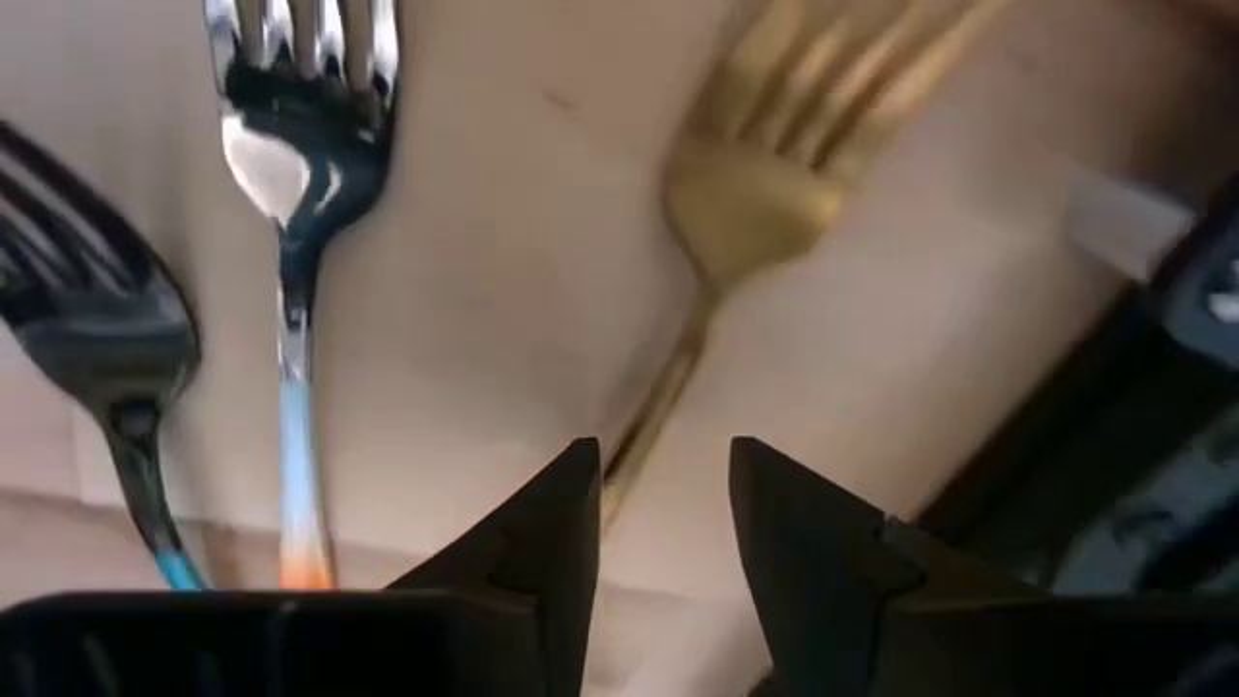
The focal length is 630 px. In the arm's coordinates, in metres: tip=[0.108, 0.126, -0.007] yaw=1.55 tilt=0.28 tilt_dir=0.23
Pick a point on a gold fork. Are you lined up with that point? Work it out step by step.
Gold fork: pixel (833, 66)
Spot straight below the gripper: (670, 433)
Offset right in the picture ≈ 0.017 m
Offset up in the picture ≈ 0.062 m
Picture right, in the arm's axes = (cos(yaw), sin(yaw)) = (cos(1.55), sin(1.55)) = (0.021, 1.000)
Picture up, in the arm's axes = (-sin(yaw), cos(yaw)) = (-1.000, 0.021)
Move = offset right × picture right + offset up × picture up = 0.017 × (0.021, 1.000) + 0.062 × (-1.000, 0.021) = (-0.062, 0.018) m
New position = tip + move = (0.108, 0.126) + (-0.062, 0.018) = (0.046, 0.144) m
Length of the move = √((-0.062)² + 0.018²) = 0.065 m
Lined up (within 0.02 m)? 0.065 ≥ 0.02, so no
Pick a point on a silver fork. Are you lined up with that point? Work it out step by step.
Silver fork: pixel (306, 122)
Spot straight below the gripper: (670, 433)
Offset right in the picture ≈ -0.049 m
Offset up in the picture ≈ 0.056 m
Picture right, in the arm's axes = (cos(yaw), sin(yaw)) = (cos(1.55), sin(1.55)) = (0.021, 1.000)
Picture up, in the arm's axes = (-sin(yaw), cos(yaw)) = (-1.000, 0.021)
Move = offset right × picture right + offset up × picture up = -0.049 × (0.021, 1.000) + 0.056 × (-1.000, 0.021) = (-0.057, -0.048) m
New position = tip + move = (0.108, 0.126) + (-0.057, -0.048) = (0.051, 0.078) m
Length of the move = √((-0.057)² + (-0.048)²) = 0.075 m
Lined up (within 0.02 m)? 0.075 ≥ 0.02, so no
